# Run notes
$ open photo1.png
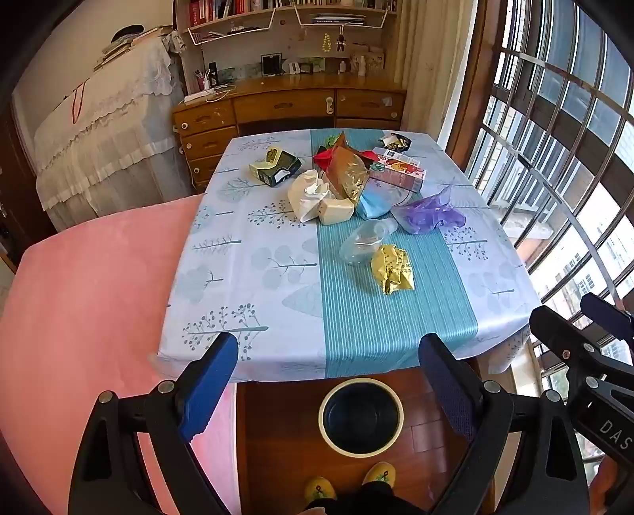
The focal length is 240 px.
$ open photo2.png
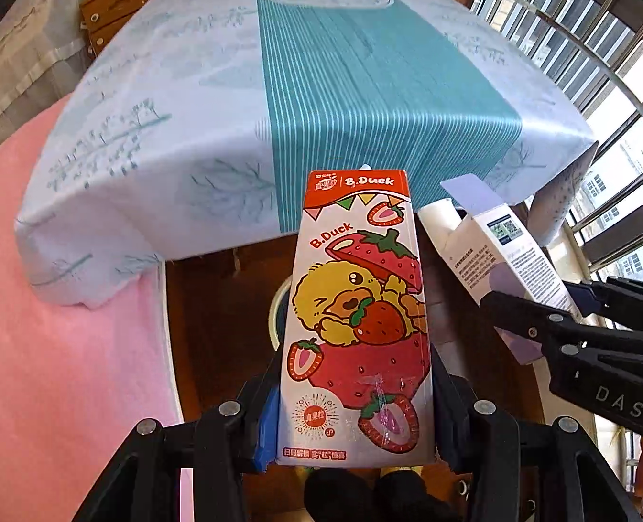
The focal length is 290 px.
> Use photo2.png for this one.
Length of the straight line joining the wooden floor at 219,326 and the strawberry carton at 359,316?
74.4 cm
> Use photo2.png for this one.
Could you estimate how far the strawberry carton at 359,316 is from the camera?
10.2 cm
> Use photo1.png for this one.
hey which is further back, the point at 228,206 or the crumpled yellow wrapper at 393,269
the point at 228,206
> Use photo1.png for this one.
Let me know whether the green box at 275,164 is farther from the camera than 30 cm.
yes
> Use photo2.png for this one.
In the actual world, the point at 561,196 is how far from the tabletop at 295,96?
41.2 cm
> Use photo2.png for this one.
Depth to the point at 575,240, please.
60.2 cm
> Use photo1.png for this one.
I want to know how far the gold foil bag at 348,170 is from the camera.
36.9 cm
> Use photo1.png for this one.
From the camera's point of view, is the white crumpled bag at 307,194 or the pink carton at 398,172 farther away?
the pink carton
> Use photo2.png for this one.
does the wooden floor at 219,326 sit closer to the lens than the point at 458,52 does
no
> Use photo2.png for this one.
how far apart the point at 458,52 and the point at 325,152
25.7 cm
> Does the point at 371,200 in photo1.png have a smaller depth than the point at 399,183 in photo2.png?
no
